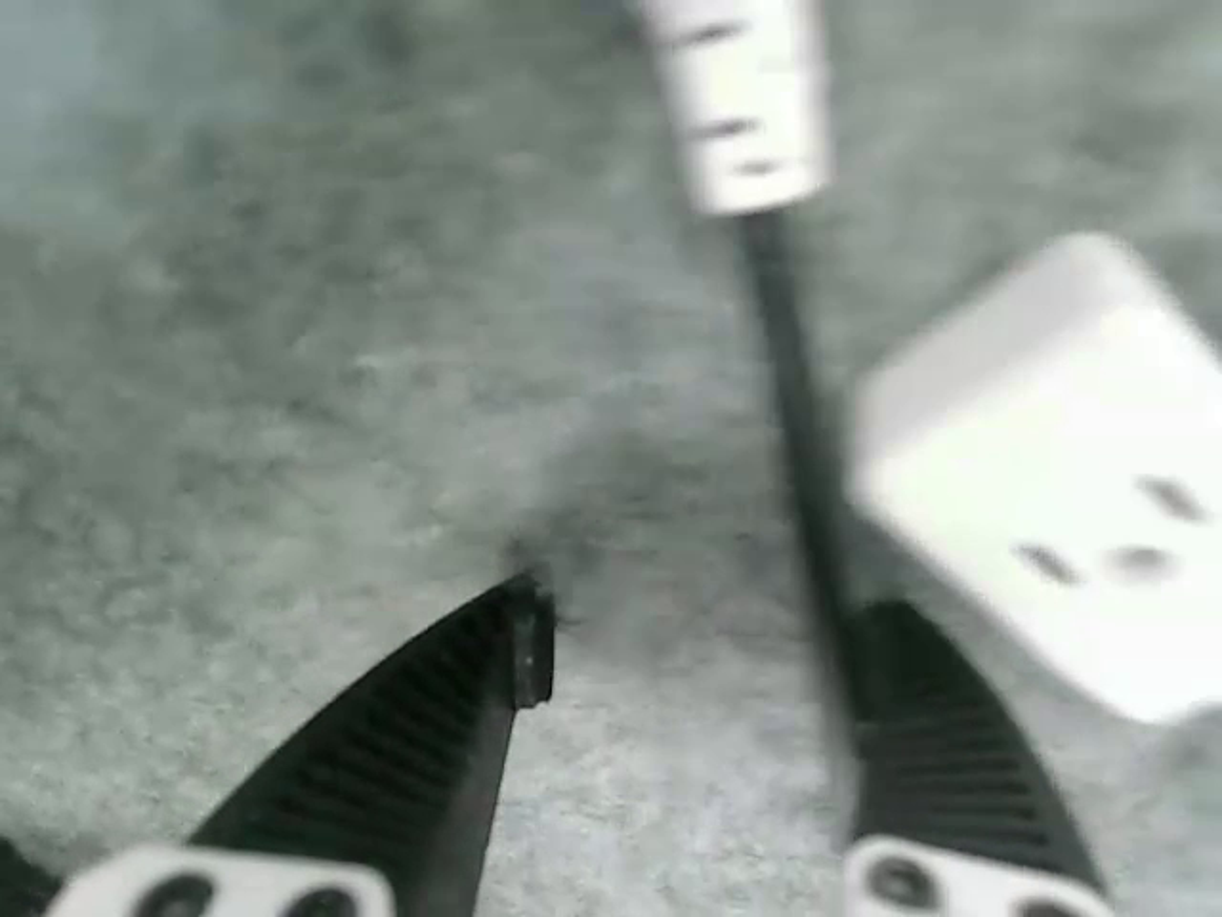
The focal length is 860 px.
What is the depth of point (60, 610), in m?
0.121
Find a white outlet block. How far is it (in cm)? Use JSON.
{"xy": [1037, 440], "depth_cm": 7.4}
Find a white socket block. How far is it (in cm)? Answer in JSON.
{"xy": [739, 62], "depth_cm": 7.1}
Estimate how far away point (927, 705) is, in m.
0.098
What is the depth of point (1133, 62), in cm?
7.0
